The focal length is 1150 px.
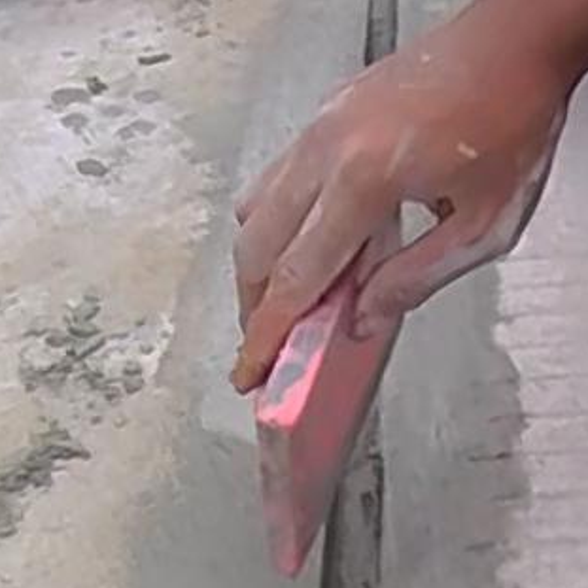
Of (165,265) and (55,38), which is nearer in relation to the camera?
(165,265)

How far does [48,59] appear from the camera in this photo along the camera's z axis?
87.4cm

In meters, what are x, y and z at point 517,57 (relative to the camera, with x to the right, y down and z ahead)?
(0.078, -0.083, 0.405)

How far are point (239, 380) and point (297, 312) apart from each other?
0.135 ft

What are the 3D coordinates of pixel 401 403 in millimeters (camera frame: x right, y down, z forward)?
(52, 53, 571)

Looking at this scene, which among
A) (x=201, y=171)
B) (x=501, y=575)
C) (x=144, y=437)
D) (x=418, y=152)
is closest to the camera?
(x=418, y=152)

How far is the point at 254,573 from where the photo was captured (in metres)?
0.485

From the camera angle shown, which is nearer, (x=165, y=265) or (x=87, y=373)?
(x=87, y=373)

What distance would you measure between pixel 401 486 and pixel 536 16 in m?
0.225

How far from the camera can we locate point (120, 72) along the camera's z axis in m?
0.863

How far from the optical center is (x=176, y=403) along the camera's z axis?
563mm

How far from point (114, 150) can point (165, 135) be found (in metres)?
0.041

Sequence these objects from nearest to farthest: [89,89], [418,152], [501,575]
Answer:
[418,152]
[501,575]
[89,89]

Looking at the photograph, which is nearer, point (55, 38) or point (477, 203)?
point (477, 203)

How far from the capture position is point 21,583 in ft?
1.554

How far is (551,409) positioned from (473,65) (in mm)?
218

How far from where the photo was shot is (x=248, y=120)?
81.2 cm

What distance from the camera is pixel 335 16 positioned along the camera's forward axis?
3.219 feet

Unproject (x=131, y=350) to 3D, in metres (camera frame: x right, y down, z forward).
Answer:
(-0.084, 0.029, 0.594)

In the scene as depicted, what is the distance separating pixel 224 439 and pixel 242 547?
6.4cm

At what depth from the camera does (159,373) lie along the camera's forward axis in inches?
22.93

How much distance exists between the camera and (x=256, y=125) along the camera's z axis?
806 mm

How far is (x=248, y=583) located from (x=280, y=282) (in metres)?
0.144
